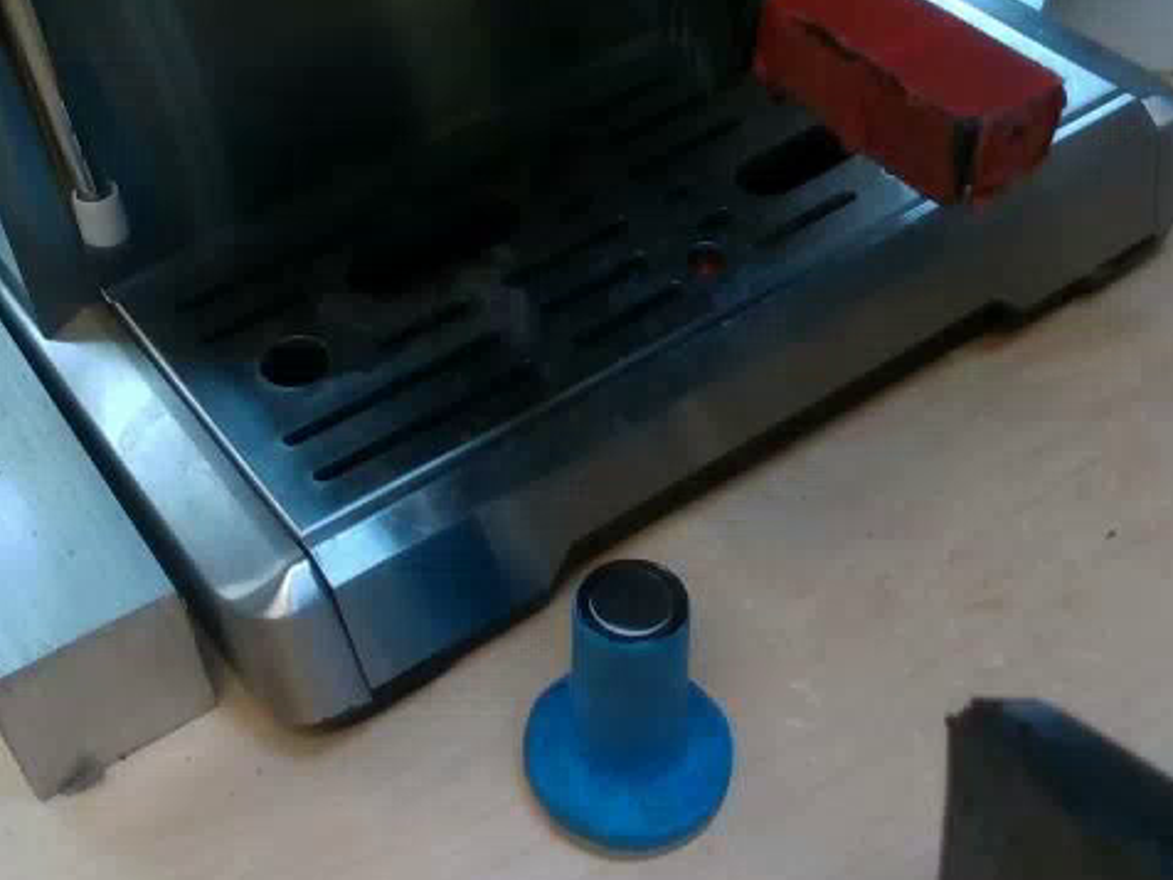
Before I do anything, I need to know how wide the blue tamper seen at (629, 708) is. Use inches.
The real-world width of the blue tamper seen at (629, 708) is close to 1.8 inches.
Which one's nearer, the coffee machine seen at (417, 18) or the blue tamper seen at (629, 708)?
For the coffee machine seen at (417, 18) versus the blue tamper seen at (629, 708), closer to the camera is the blue tamper.
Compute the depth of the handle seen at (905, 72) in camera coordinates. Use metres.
The handle seen at (905, 72) is at a depth of 0.224 metres.
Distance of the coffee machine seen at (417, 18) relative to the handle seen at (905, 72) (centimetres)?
Between the handle seen at (905, 72) and the coffee machine seen at (417, 18), the distance is 22.4 centimetres.
